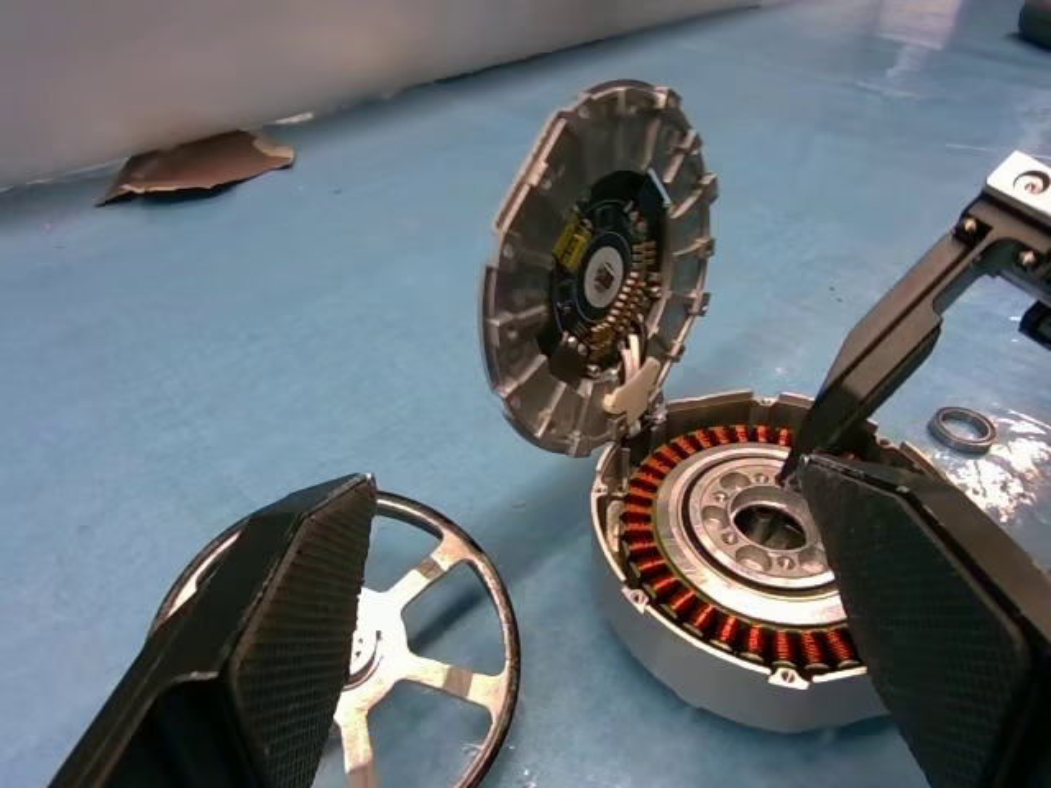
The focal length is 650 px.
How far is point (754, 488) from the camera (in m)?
0.175
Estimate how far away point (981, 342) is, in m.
0.267
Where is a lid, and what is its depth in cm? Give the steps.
Location: (593, 286)
Edge pixels: (558, 451), (642, 82)
Apparent size = sqrt((642 - 558)^2 + (451 - 82)^2) = 378 px
Physical size ≈ 8.9 cm
Depth = focal length * physical size / apparent size = 650 * 8.9 / 378 = 15.3 cm
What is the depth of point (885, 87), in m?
0.517
